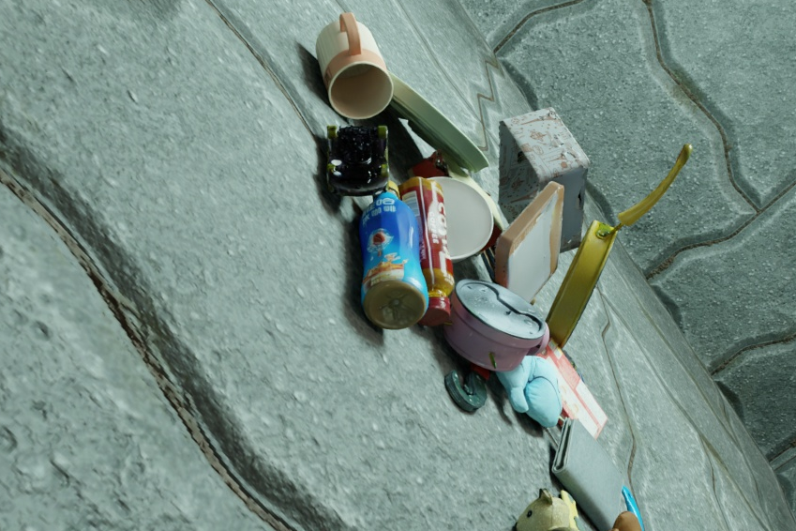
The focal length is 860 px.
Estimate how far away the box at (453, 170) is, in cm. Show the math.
Edges: (424, 158), (500, 234)
True span ≈ 15.7 cm
Apparent span = √((500 − 424)² + (234 − 158)²) = 107 px
Depth = focal length × true span / apparent span = 860 × 15.7 / 107 = 126.2 cm
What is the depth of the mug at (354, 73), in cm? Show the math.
Edges: (331, 22), (370, 118)
True span ≈ 13.2 cm
Apparent span = √((370 − 331)² + (118 − 22)²) = 104 px
Depth = focal length × true span / apparent span = 860 × 13.2 / 104 = 109.2 cm
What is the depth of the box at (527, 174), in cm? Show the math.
Edges: (560, 118), (560, 251)
True span ≈ 17.8 cm
Apparent span = 251 − 118 = 133 px
Depth = focal length × true span / apparent span = 860 × 17.8 / 133 = 115.1 cm
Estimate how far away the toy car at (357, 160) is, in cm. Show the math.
Edges: (357, 125), (357, 196)
True span ≈ 7.9 cm
Apparent span = 196 − 125 = 71 px
Depth = focal length × true span / apparent span = 860 × 7.9 / 71 = 95.7 cm
